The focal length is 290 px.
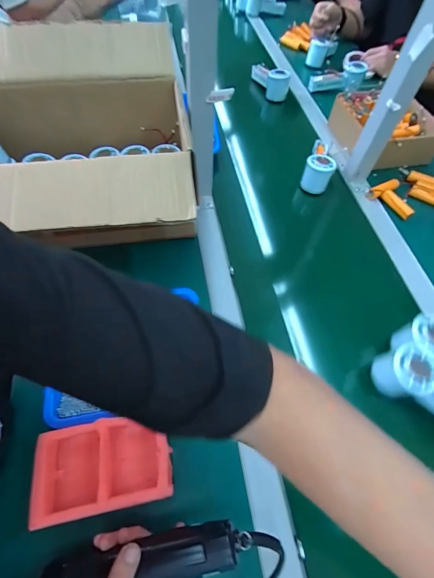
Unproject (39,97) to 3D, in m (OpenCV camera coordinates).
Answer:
(-0.313, -0.336, 0.510)

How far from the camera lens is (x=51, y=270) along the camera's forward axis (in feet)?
0.52

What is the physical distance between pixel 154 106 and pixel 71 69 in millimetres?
178

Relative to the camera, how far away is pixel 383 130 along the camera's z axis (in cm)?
55.0

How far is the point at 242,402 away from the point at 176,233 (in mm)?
410

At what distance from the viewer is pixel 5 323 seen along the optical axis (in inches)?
6.85

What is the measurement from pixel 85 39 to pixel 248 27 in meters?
0.97

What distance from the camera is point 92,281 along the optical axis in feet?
0.53

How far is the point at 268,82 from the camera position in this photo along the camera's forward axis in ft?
2.63

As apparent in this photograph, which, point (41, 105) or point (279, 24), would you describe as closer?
point (41, 105)

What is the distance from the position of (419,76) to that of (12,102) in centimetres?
70.9

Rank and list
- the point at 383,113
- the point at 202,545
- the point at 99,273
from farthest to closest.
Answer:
the point at 383,113 > the point at 202,545 > the point at 99,273

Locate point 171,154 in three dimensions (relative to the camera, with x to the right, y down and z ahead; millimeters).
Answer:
(-62, -178, 386)

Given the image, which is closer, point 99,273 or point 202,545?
point 99,273

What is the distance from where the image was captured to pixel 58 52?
49.4 cm

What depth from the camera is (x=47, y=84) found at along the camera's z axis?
1.584 ft

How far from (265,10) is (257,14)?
30 mm

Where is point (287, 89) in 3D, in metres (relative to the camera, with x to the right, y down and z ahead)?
(0.196, -0.554, 0.819)

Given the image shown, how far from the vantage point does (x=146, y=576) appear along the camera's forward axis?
25.0cm

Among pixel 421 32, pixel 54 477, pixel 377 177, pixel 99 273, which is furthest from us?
pixel 377 177

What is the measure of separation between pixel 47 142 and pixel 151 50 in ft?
0.95

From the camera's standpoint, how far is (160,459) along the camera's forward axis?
31.6cm

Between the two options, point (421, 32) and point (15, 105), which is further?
point (15, 105)
